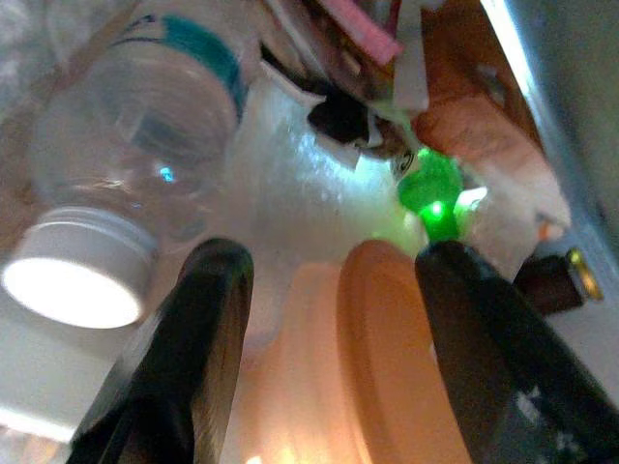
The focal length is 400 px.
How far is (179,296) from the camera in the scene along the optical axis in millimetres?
71

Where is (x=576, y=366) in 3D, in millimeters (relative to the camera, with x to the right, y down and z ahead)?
(40, 21, 60)

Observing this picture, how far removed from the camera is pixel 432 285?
0.092m

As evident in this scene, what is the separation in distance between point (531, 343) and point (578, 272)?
48.2 cm

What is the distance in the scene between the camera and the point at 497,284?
7.5 centimetres

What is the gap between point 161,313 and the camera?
67 mm

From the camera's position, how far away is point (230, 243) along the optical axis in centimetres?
8.9

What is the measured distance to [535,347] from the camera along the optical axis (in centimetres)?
6.2

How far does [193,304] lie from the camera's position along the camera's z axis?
0.070m

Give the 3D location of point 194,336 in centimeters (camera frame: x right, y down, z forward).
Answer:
(-2.0, 1.7, 6.4)

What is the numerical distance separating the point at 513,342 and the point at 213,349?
48 millimetres

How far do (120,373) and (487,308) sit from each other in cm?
6.2

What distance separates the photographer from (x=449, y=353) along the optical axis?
84mm

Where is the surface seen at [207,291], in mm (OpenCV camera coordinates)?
(-20, 11, 74)

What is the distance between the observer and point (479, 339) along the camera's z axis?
6.9cm
